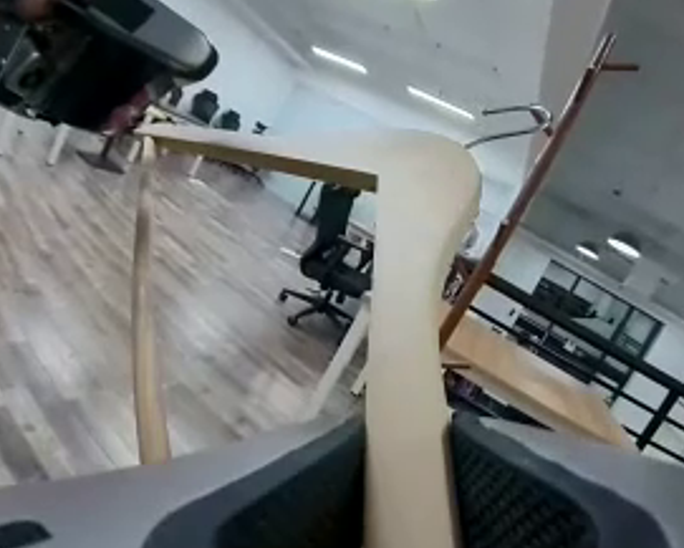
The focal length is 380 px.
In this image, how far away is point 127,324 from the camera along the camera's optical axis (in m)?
1.776

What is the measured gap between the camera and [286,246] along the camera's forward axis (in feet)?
14.618

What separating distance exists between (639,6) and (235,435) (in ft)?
12.370

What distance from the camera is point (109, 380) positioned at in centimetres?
141.6

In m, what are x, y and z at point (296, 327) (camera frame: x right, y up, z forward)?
(-0.316, -0.367, 2.682)

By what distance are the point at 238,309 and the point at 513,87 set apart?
5.028 m

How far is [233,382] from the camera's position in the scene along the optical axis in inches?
71.30

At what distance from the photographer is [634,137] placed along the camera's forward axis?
3.474 meters

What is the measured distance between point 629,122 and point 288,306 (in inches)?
160.83

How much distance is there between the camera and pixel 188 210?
3.836 meters

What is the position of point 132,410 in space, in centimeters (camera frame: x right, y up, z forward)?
(-77.3, -50.3, 134.4)

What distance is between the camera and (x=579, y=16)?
3.663 feet

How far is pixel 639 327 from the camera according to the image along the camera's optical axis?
5228 millimetres

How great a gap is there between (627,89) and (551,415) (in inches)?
139.49

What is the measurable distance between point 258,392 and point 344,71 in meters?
6.089

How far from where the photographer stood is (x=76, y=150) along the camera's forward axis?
140.71 inches

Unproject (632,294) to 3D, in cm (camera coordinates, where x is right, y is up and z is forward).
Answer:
(478.9, -46.1, 524.6)
